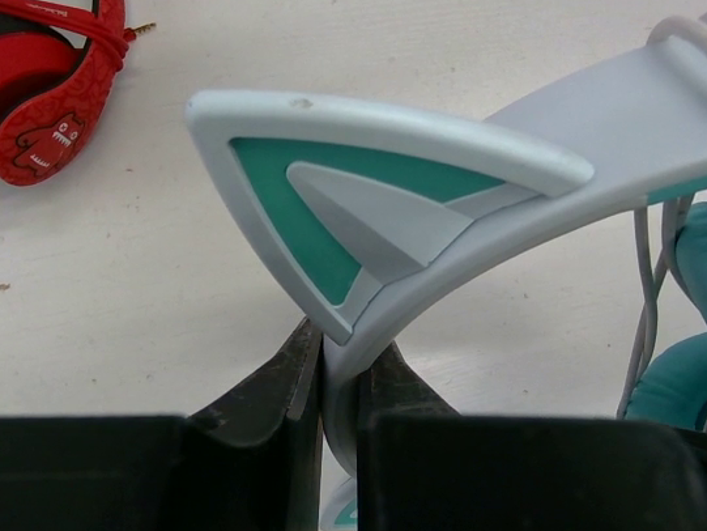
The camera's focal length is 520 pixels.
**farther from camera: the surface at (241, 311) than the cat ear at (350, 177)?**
yep

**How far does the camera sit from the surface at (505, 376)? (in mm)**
347 millimetres

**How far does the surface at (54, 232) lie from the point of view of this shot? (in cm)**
32.4 centimetres

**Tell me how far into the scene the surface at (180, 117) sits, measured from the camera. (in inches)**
12.9 inches

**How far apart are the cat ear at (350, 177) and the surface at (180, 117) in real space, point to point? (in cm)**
29.0 centimetres

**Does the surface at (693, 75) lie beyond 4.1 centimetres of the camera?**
yep

